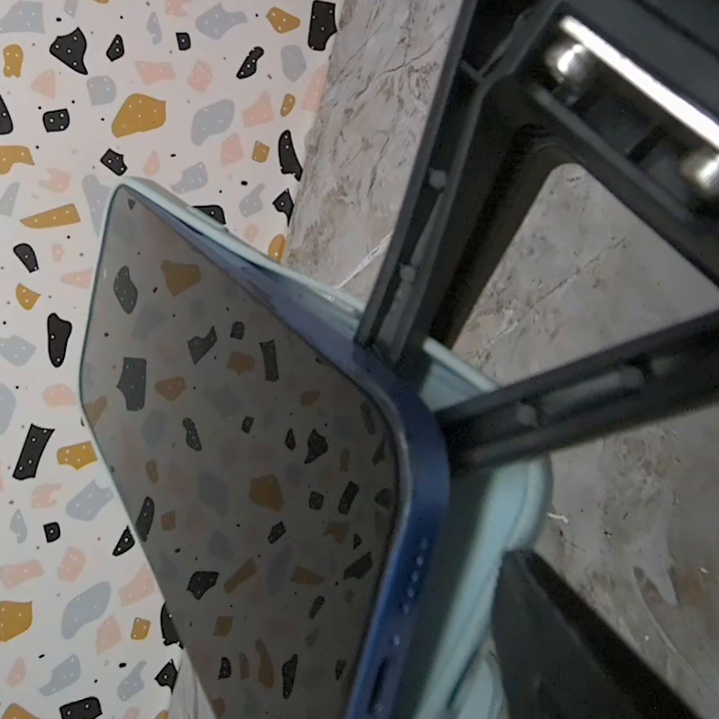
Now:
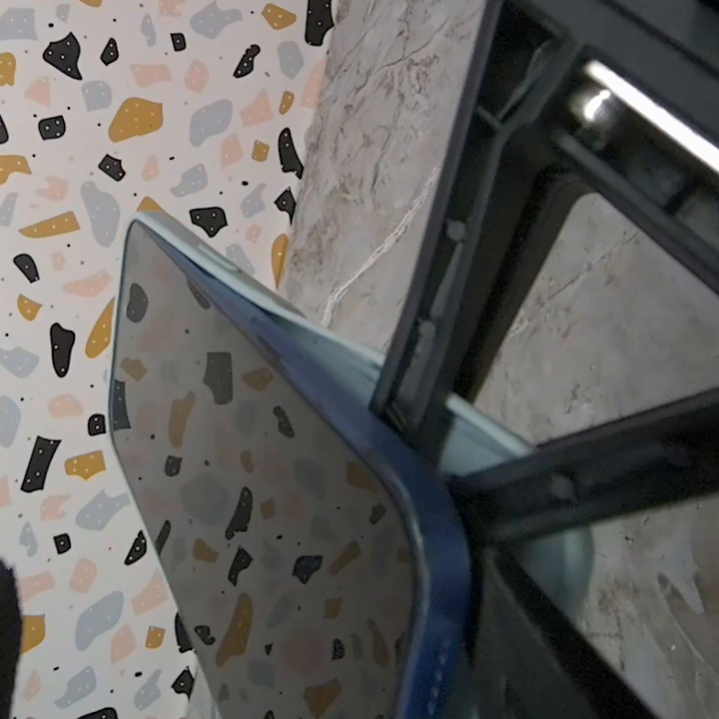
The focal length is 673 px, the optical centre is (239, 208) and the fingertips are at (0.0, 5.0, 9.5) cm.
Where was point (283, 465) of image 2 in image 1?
[266, 413]
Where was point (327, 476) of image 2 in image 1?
[310, 415]
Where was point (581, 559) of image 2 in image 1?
[548, 489]
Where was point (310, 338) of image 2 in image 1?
[297, 289]
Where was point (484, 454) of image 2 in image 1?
[459, 395]
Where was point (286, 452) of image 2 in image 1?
[269, 399]
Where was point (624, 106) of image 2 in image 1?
[594, 59]
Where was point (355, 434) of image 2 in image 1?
[338, 356]
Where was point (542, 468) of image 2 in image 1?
[510, 398]
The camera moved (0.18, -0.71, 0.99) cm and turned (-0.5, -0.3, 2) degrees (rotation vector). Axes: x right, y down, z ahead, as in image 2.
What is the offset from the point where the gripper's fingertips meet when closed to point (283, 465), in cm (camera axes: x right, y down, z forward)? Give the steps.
Match in image 1: (266, 413)
Lens distortion: small
With the camera's turn undone = (266, 413) rotated by (0.5, 0.3, -2) degrees = (276, 406)
Disparity in y = 406 - 465 = -59 px
Pixels from centre = 406 - 208 = 198 px
Depth = (focal length * move down - pixels from centre * move ahead) / disparity = (673 * (-0.71) - 198 * 0.99) / (-59) = (-477.83 - 196.02) / (-59) = -673.85 / (-59) = 11.4 cm
Right of the camera: about 0.7 cm
Down from the camera: about 4.1 cm
From the fingertips = (right, down, depth) - fingertips = (0.7, 4.1, 11.4) - (0.0, 5.0, 9.5) = (0.7, -0.9, 1.9) cm
If I closed now, would that point be between the fingertips? no
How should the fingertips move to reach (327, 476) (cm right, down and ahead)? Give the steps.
Match in image 1: (310, 415)
Lens distortion: small
With the camera's turn undone = (310, 415) rotated by (0.5, 0.3, -2) degrees = (320, 406)
Disparity in y = 406 - 476 = -70 px
Pixels from centre = 406 - 208 = 198 px
Depth = (focal length * move down - pixels from centre * move ahead) / disparity = (673 * (-0.71) - 198 * 0.99) / (-70) = (-477.83 - 196.02) / (-70) = -673.85 / (-70) = 9.6 cm
Right of the camera: about 1.3 cm
Down from the camera: about 3.6 cm
From the fingertips = (right, down, depth) - fingertips = (1.3, 3.6, 9.6) - (0.0, 5.0, 9.5) = (1.3, -1.4, 0.1) cm
If I closed now, would that point be between the fingertips? maybe
